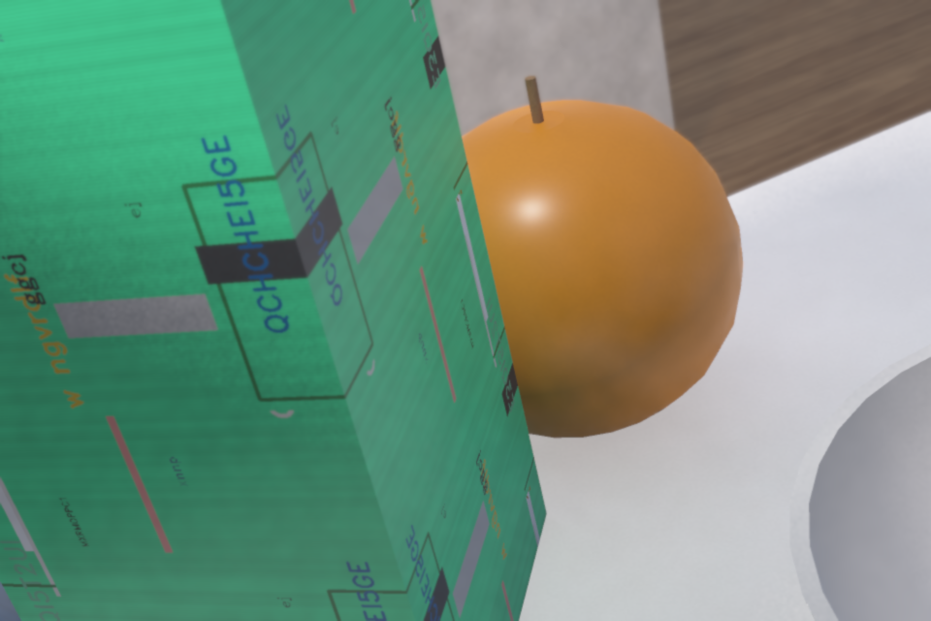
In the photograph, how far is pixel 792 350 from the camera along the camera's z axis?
30.0 centimetres

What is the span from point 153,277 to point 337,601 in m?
0.060

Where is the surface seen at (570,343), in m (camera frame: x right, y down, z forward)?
(0.021, 0.007, 0.247)

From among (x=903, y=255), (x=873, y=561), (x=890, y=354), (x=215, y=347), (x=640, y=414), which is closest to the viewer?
(x=215, y=347)

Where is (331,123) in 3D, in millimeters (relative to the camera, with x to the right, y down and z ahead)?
(-18, -25, 165)

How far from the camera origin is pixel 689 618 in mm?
233

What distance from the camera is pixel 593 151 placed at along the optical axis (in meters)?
0.252

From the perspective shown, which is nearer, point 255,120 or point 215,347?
point 255,120

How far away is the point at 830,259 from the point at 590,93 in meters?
1.467

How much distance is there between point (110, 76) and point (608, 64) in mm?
1667

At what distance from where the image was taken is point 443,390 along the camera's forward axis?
0.204 metres

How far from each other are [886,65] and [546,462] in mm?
2036

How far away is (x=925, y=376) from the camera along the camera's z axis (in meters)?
0.224

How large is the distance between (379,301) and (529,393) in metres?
0.084

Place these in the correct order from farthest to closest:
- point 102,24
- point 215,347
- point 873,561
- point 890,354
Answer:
point 890,354 → point 873,561 → point 215,347 → point 102,24

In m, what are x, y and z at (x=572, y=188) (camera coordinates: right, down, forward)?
(0.022, -0.025, 0.247)

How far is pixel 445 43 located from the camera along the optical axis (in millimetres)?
1640

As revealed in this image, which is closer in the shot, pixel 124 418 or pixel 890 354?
pixel 124 418

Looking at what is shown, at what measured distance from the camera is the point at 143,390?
0.172 metres

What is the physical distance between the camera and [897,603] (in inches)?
8.13

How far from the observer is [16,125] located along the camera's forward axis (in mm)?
153

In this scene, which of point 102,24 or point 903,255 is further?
point 903,255
